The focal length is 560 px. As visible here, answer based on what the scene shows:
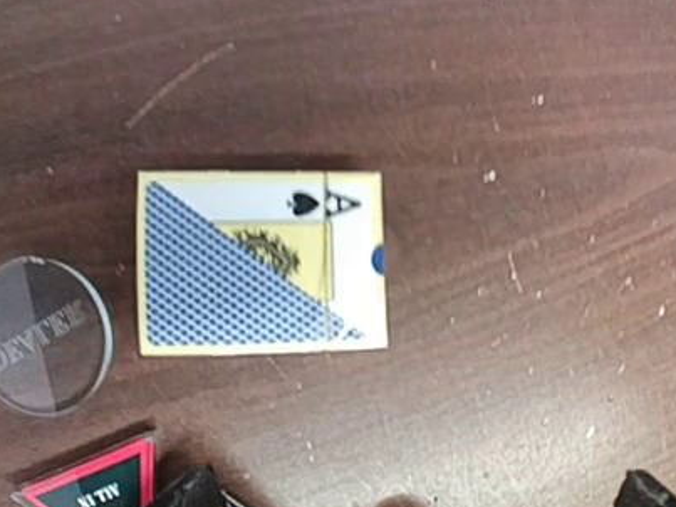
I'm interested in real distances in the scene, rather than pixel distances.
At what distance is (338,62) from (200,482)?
0.186 m

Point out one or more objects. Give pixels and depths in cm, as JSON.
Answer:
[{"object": "card deck", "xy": [260, 262], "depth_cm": 20.2}]

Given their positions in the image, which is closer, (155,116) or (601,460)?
(155,116)

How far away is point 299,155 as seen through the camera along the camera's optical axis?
0.226 meters

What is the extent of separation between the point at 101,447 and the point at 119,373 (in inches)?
1.25

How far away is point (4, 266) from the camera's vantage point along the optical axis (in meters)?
0.199

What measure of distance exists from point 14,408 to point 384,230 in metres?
0.170

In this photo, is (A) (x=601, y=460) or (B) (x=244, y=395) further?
(A) (x=601, y=460)

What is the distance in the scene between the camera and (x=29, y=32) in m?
0.209

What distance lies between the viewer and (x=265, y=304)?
20.1 centimetres

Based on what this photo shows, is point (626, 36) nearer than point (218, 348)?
No

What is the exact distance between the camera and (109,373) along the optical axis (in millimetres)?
208

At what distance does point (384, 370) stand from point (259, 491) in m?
0.072

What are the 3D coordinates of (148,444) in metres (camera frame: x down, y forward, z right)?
(0.074, 0.205, -0.075)

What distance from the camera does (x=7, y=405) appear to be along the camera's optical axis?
7.81 inches

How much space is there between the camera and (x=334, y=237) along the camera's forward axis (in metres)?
0.206

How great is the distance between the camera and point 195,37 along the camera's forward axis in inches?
8.71

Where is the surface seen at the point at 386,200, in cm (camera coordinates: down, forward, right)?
(-2.2, 23.1, 2.0)
